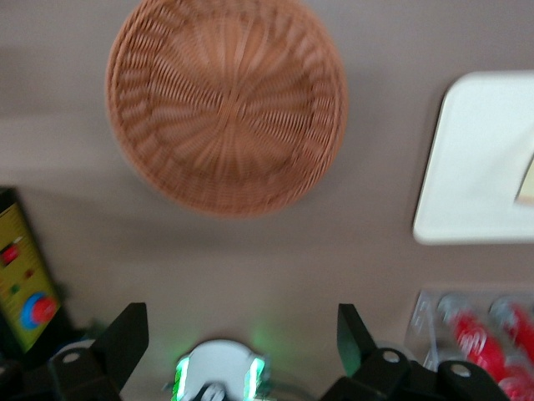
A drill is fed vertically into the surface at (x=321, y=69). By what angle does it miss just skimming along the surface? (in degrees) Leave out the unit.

31

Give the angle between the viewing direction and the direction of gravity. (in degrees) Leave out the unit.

29

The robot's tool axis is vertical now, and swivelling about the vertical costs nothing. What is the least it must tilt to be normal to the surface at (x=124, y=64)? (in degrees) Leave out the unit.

58

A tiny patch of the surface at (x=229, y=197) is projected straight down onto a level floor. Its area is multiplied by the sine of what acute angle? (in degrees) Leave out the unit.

34

